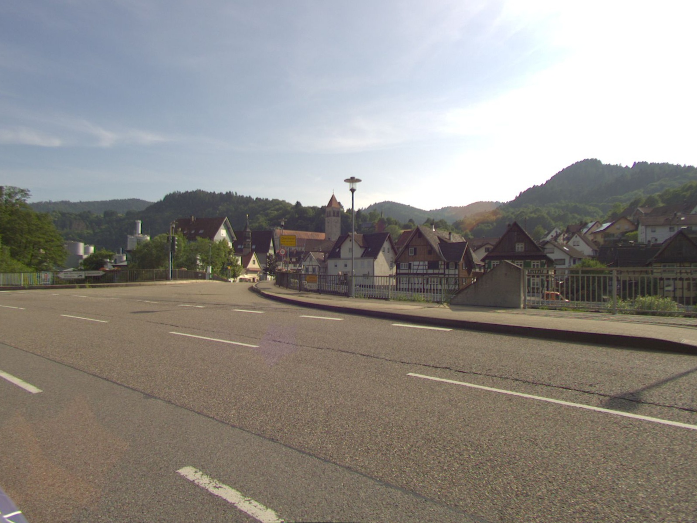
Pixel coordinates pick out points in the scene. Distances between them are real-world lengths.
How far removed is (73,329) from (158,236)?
238 ft

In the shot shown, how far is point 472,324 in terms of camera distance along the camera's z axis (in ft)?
32.2

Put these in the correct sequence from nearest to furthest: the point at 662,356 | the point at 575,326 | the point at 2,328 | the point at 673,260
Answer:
1. the point at 662,356
2. the point at 575,326
3. the point at 2,328
4. the point at 673,260

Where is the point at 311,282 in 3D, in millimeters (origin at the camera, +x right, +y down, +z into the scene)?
(-1790, 985, 20642)

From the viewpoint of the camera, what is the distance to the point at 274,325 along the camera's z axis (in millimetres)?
10629

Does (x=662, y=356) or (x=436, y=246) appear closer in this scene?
(x=662, y=356)

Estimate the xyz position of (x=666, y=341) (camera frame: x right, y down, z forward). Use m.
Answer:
(5.22, 1.28, 7.50)

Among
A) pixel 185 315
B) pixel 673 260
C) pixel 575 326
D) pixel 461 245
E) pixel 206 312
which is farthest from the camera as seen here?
pixel 461 245

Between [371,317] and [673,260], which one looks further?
[673,260]

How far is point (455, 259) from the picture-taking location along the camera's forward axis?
7351cm

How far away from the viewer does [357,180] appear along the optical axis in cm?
1878

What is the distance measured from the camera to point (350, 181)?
18.9 metres

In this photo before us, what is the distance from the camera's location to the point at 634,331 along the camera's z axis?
8.48 m

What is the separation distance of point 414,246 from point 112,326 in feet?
231

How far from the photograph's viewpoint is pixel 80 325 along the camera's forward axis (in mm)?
10549

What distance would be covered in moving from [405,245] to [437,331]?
6970cm

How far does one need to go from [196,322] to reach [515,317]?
8022 millimetres

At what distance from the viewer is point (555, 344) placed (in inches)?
317

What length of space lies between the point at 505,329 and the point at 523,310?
4319 mm

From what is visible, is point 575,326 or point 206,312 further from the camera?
point 206,312

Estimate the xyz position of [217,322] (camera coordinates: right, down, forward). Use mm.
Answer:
(-3386, 1537, 11038)

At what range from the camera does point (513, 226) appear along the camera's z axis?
7020 cm

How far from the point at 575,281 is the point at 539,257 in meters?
60.3
